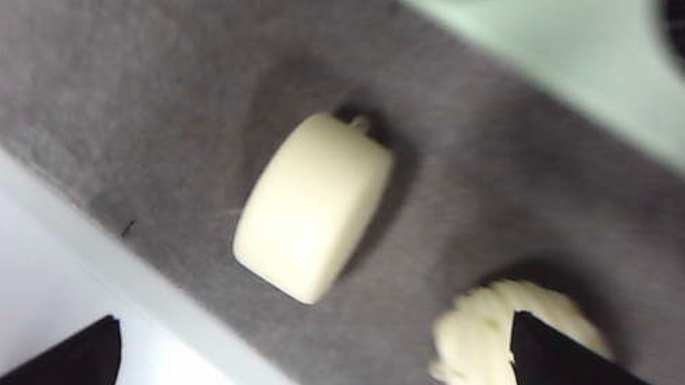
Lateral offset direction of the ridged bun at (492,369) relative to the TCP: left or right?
That's right.

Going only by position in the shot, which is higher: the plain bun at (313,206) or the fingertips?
The plain bun at (313,206) is higher in the shot.

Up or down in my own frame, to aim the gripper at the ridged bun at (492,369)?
It's down in the gripper's frame.

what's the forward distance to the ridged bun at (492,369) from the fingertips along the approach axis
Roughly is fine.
Around 6 centimetres forward.

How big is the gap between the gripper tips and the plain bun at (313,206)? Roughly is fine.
My estimate: 8 centimetres.

